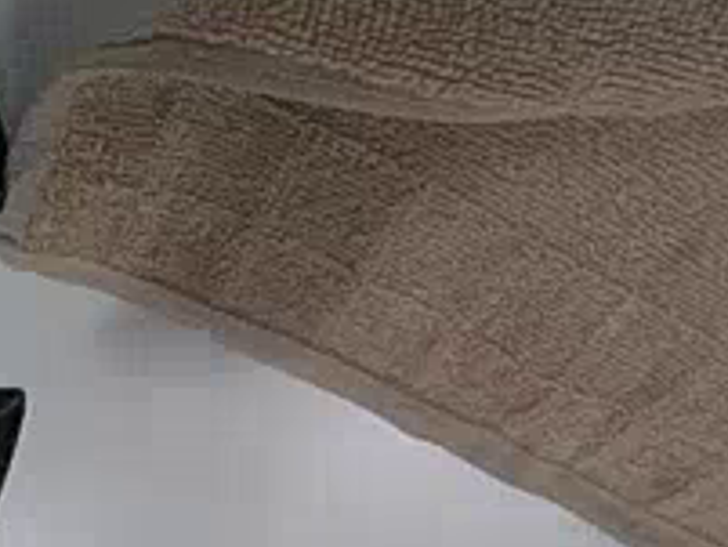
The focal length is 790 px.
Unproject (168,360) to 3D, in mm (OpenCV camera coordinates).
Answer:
(-61, 27, 241)

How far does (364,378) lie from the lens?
0.802ft

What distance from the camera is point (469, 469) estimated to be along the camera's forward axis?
258 millimetres

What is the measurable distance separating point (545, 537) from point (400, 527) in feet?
0.162

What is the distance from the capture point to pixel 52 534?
0.904 ft

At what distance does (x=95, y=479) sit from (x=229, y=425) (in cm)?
5.5

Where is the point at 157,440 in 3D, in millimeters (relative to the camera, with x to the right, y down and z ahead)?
(-69, 55, 254)

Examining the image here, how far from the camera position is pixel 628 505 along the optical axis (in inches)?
10.48

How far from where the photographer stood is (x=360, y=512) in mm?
266

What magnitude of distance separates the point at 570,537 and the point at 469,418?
6.1cm

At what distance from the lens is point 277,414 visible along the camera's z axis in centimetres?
24.8

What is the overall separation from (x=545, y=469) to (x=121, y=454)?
0.460 ft

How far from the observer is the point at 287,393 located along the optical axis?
0.245 metres

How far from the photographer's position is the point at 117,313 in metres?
0.234

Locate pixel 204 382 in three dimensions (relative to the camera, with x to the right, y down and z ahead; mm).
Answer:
(-50, 34, 244)

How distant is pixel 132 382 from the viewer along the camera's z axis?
0.244 metres
